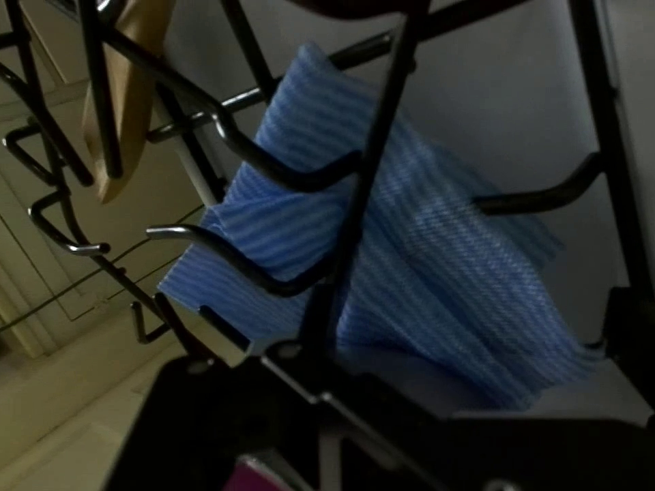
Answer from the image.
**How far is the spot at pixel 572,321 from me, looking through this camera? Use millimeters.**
206 mm.

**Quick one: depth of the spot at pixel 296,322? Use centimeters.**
25.6 cm.

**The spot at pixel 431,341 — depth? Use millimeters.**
192 mm.

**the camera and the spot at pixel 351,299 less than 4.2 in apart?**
No.

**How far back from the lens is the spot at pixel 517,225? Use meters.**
0.163 m.

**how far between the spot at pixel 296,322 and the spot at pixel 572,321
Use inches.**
5.2 in.

